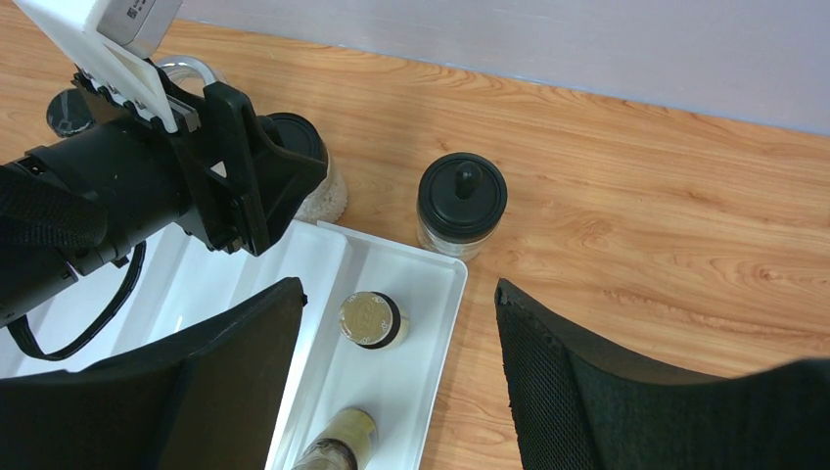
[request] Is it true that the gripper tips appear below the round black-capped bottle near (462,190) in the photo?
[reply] Yes
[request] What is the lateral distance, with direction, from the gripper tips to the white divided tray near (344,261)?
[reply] Left by 5.2 cm
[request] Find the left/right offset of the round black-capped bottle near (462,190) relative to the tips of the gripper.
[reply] Right by 3.9 cm
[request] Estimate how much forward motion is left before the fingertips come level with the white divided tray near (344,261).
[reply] Around 13.3 cm
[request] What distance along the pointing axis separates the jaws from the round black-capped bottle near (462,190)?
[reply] Around 11.8 cm
